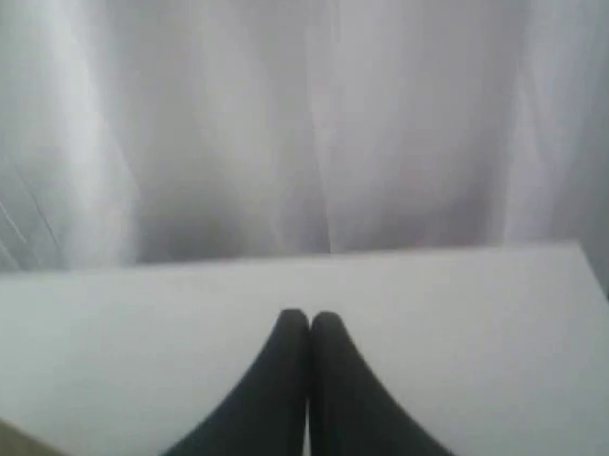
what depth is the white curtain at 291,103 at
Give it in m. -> Close to 0.615 m.
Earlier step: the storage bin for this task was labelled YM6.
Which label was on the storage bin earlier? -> The storage bin was labelled YM6.
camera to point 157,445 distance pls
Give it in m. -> Roughly 0.518 m from the viewpoint.
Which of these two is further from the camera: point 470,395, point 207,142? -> Point 207,142 is further away.
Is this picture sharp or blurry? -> The picture looks soft and blurry overall.
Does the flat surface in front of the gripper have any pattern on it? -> No, it looks plain and white with no visible pattern.
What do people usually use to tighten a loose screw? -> A screwdriver
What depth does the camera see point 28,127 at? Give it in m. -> 0.649 m, roughly.
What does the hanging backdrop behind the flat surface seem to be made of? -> Thin fabric
